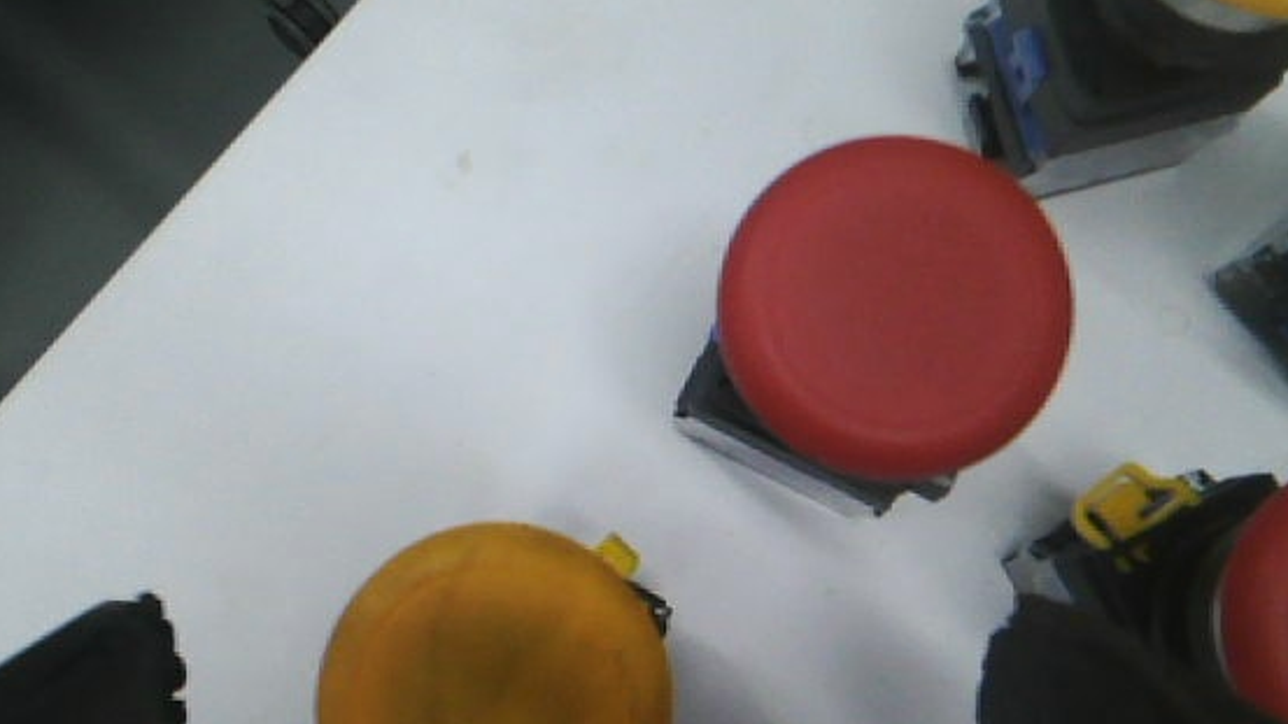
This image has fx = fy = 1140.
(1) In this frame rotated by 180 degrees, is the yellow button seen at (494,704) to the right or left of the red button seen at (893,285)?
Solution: right
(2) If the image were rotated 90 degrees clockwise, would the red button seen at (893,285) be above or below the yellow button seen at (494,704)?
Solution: below
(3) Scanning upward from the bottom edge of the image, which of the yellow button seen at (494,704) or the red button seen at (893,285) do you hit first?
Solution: the yellow button
